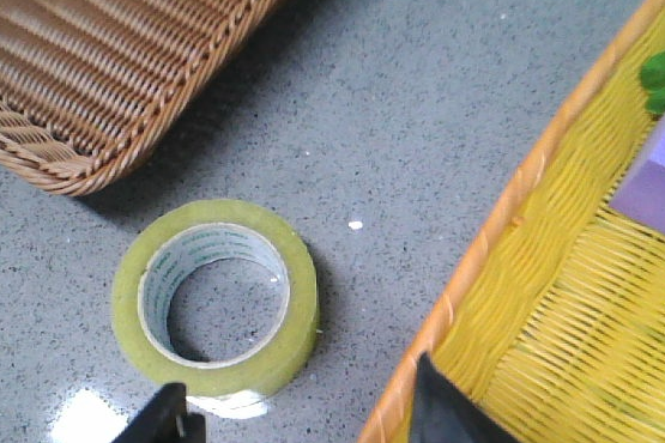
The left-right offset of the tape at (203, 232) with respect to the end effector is six centimetres to the left.
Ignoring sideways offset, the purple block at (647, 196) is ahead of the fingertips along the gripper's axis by twenty-two centimetres.
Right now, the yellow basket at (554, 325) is twenty-six centimetres from the gripper tips.
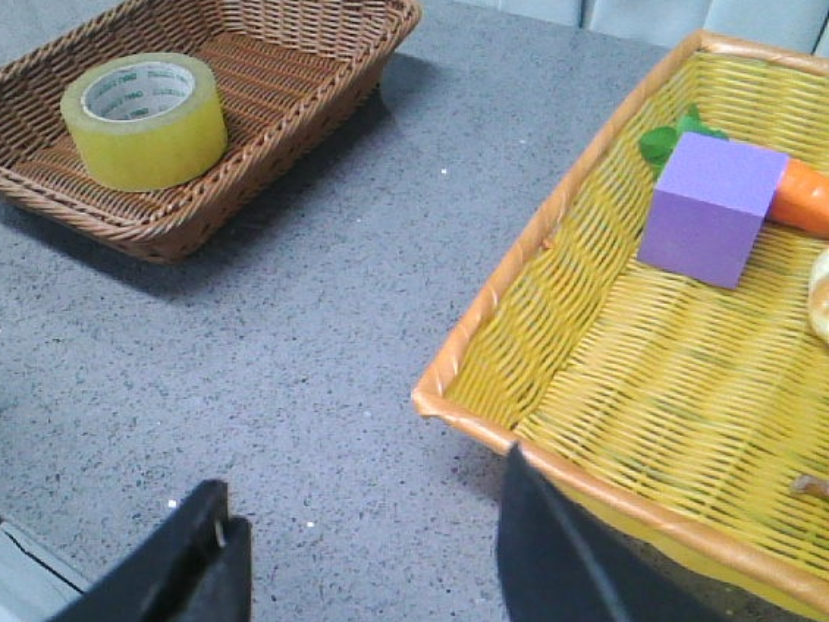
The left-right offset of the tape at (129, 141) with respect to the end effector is sixteen centimetres to the left.
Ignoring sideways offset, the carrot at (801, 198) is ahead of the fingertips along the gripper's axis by thirty-five centimetres.
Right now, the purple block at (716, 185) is thirty-seven centimetres from the gripper tips.
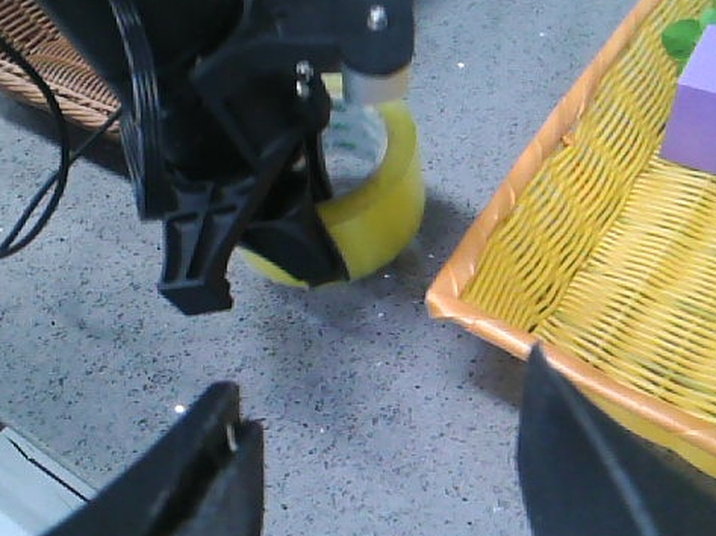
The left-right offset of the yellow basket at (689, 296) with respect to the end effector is sixteen centimetres to the right.
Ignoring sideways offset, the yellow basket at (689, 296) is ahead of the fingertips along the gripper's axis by twenty-five centimetres.
